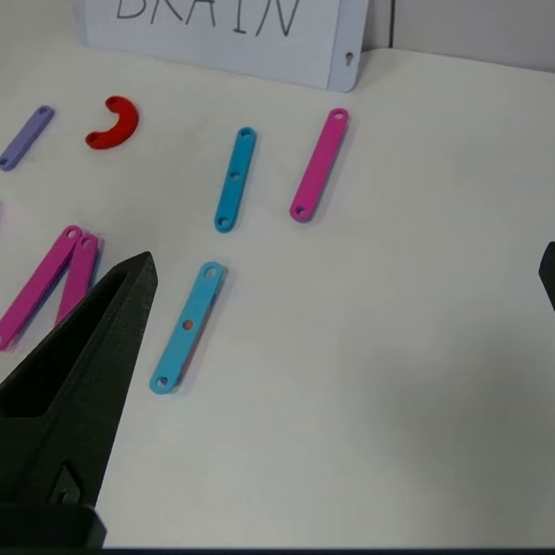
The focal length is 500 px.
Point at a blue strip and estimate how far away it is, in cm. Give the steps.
Location: (174, 359)
Edges: (158, 394), (217, 264)
Size in pixels = √((217 − 158)² + (394 − 264)²) = 143 px
True size ≈ 11.8 cm
Distance = focal length × true size / size in pixels = 500 × 11.8 / 143 = 41.3 cm
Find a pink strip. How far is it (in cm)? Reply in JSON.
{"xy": [332, 136], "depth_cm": 47.6}
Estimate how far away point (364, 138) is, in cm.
48.7
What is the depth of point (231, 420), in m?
0.388
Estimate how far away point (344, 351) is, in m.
0.401
